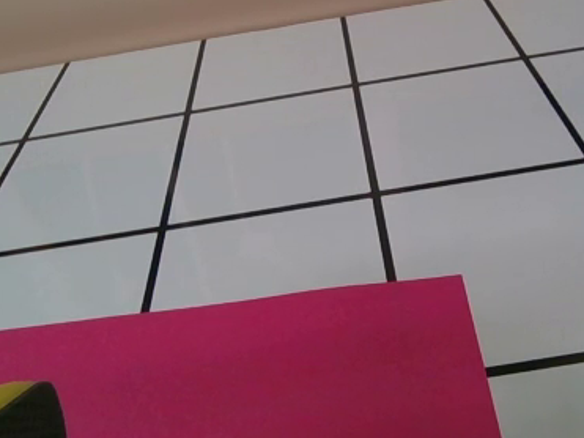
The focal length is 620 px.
pixel [288, 244] depth from viewpoint (millimeters) = 273
real distance pixel [115, 311] to pixel [255, 393] (millimeters) = 76
square pink paper sheet in view = Yes.
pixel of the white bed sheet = Not in view.
